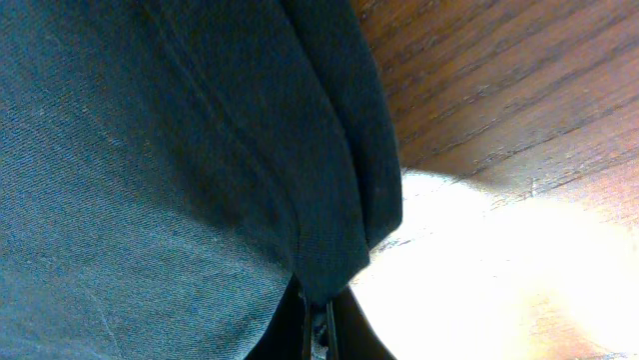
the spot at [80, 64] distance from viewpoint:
2.7 in
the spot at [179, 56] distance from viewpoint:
2.6 in
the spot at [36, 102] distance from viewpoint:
3.0 in
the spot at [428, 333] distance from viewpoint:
4.1 in
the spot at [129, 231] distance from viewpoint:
3.8 in
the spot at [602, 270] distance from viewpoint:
3.2 in
